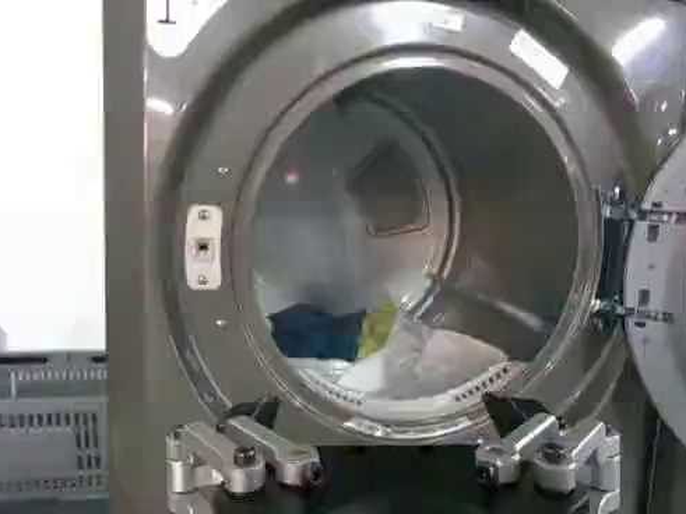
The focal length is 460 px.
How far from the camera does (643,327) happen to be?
82mm

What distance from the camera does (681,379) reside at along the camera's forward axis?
81mm

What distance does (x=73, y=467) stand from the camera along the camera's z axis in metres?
0.135

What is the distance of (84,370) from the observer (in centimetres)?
16.0

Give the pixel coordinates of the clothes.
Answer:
(412, 366)

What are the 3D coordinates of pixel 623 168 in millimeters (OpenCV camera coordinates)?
(56, -18, 90)

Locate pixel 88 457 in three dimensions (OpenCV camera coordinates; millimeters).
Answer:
(-74, 58, 135)

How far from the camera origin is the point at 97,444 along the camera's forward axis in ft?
0.443

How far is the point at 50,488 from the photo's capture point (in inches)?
5.33

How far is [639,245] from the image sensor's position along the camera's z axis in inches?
3.22

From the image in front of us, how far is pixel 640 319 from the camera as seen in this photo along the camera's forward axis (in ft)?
0.270
